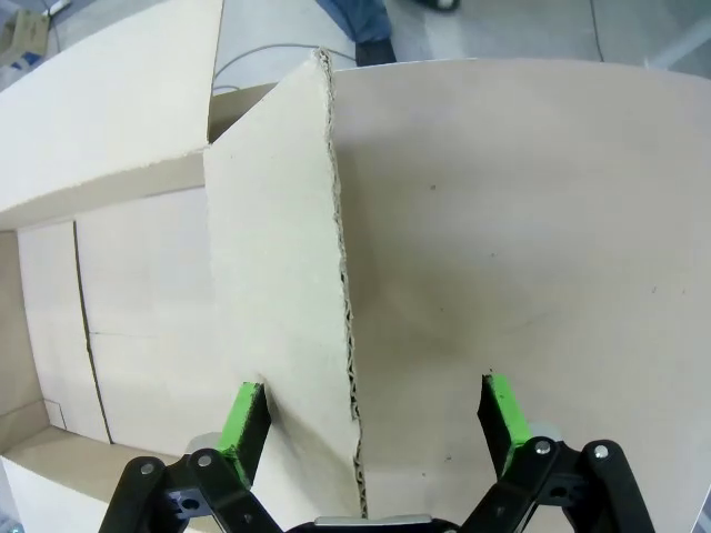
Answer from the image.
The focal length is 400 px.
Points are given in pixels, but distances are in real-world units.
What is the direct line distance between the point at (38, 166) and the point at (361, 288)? 297 millimeters
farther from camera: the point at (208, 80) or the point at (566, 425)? the point at (566, 425)
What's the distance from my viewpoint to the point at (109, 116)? 243 millimeters
